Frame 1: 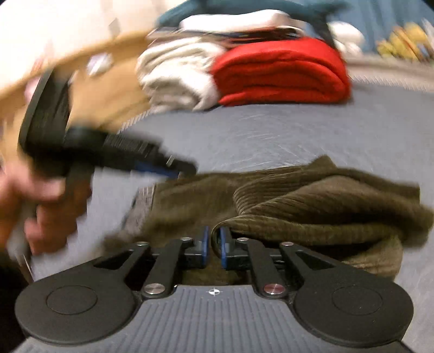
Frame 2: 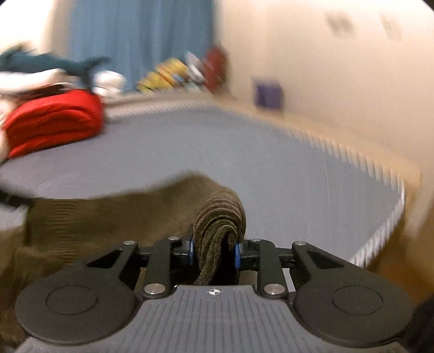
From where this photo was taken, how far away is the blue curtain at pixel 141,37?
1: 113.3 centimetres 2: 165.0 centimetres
2: 165.0 centimetres
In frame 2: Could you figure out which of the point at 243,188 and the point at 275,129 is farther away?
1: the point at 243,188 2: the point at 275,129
2: the point at 275,129
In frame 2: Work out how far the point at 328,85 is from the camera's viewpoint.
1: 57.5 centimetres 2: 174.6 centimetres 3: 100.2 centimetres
3: 100.2 centimetres
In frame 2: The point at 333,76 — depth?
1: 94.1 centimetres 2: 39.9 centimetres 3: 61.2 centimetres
1: 94.1 centimetres
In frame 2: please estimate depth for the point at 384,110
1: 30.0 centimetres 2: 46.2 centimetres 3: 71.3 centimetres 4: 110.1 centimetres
3: 71.3 centimetres
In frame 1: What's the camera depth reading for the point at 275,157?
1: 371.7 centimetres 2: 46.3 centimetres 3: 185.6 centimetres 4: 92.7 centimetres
2: 46.3 centimetres
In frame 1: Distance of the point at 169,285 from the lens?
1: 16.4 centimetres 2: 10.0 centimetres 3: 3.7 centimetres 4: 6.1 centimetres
4: 6.1 centimetres
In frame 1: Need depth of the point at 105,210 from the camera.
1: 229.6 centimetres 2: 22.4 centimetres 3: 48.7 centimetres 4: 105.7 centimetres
3: 48.7 centimetres
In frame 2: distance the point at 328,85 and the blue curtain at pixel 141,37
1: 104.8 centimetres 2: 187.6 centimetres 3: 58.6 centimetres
2: 187.6 centimetres
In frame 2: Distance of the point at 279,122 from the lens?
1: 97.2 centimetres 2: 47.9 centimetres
1: 97.2 centimetres
